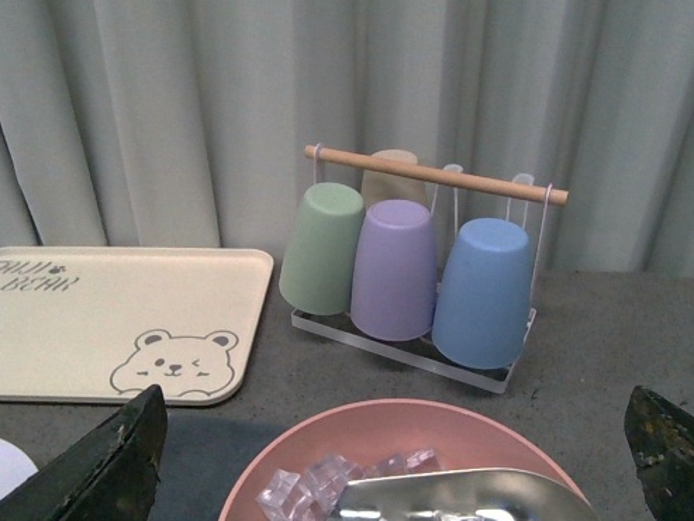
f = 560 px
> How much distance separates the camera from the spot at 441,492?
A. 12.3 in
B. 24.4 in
A.
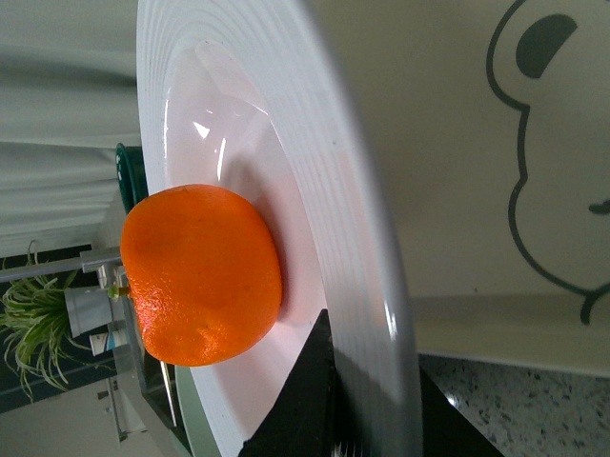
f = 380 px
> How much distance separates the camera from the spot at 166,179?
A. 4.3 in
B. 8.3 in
B.
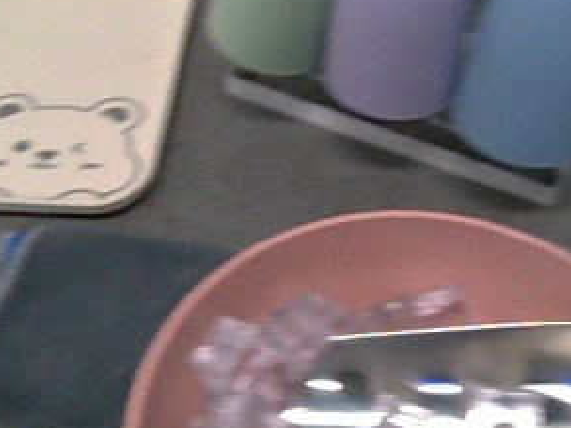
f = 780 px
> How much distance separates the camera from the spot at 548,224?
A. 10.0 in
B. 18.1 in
B.
